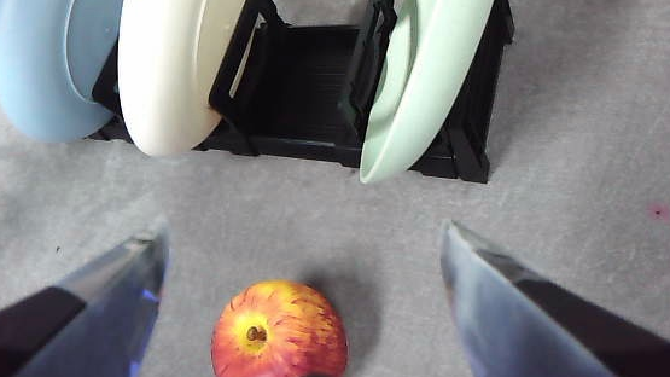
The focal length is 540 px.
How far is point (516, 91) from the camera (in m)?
0.36
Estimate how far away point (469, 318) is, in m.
0.12
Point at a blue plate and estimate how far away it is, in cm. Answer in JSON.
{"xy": [57, 3], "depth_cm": 38.4}
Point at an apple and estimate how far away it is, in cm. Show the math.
Position in the image: (279, 332)
Endpoints: (214, 368), (336, 313)
Size in the image = sqrt((336 - 214)**2 + (368 - 313)**2) = 134 px
True size ~ 7.3 cm
Distance = focal length * true size / size in the image = 540 * 7.3 / 134 = 29.4 cm
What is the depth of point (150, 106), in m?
0.31
